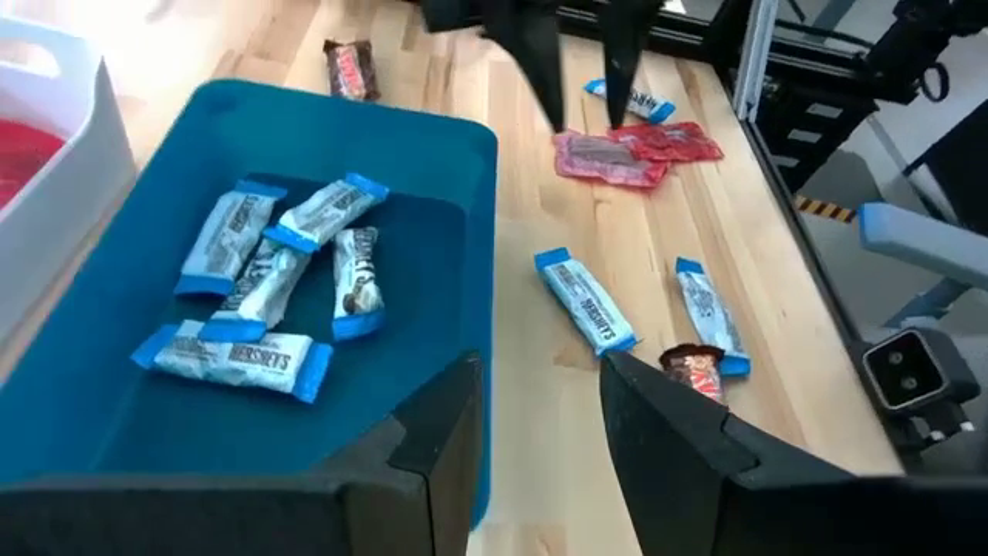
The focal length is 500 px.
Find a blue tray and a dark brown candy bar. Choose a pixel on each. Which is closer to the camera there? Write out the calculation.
Blue tray: pixel (101, 416), depth: about 23.5 cm
Dark brown candy bar: pixel (348, 56), depth: about 42.7 cm
Depths: 23.5 < 42.7
Answer: blue tray
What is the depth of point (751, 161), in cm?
49.1
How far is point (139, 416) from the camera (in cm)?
24.6
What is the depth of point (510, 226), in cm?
37.6
